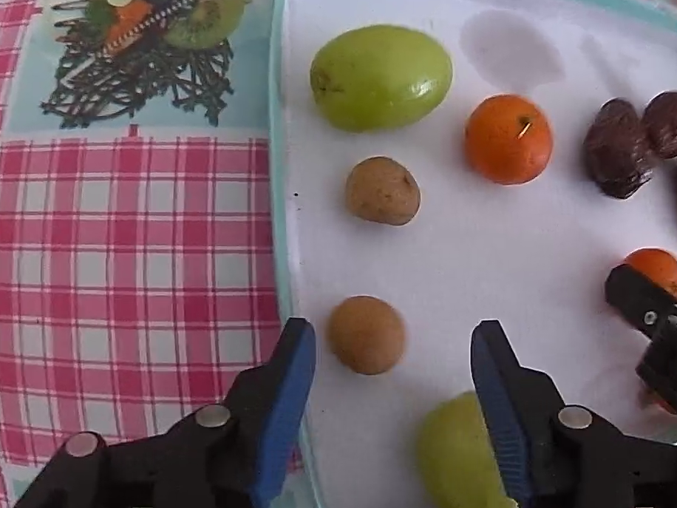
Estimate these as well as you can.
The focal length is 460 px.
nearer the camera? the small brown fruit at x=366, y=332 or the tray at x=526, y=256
The small brown fruit.
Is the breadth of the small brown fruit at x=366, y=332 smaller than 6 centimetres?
Yes.
